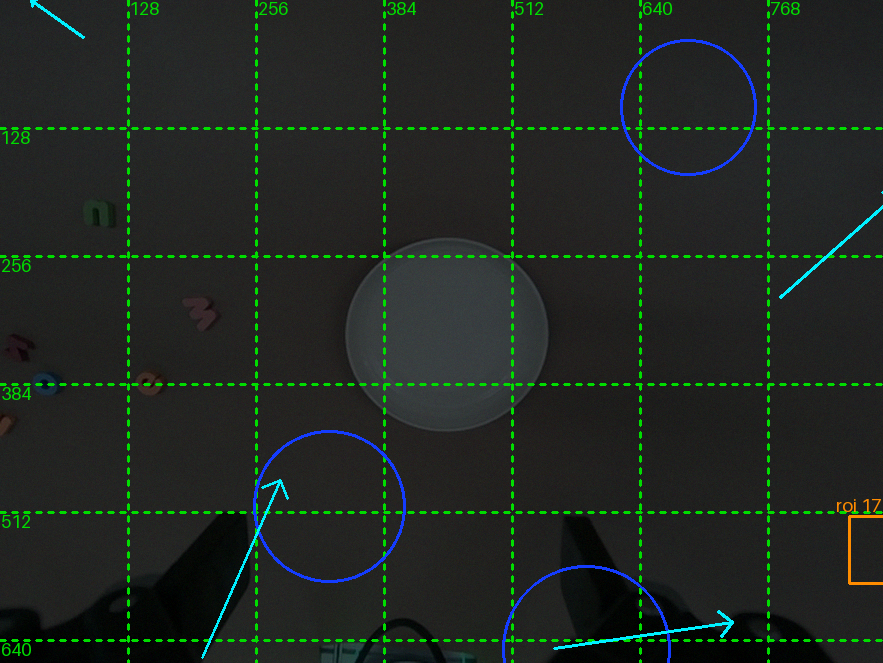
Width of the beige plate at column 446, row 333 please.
19.9 cm

